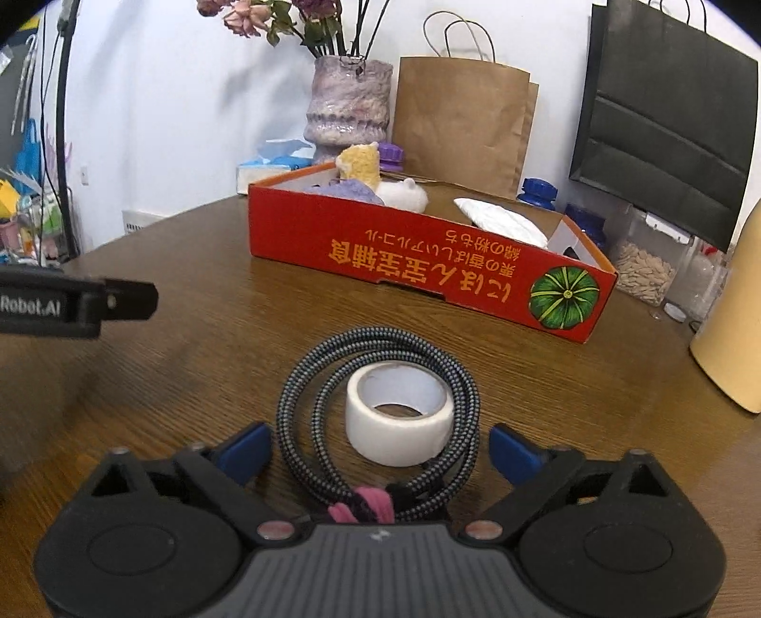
* **camera range to the white tape roll near (x=389, y=440) (m):** 0.141
* **camera range to the black bag near (x=659, y=161) (m):** 0.298
* **true width of the white tape roll near (x=389, y=440) (m):** 0.045
* **distance between the white tape roll near (x=389, y=440) and the black bag near (x=659, y=161) (m):** 0.470
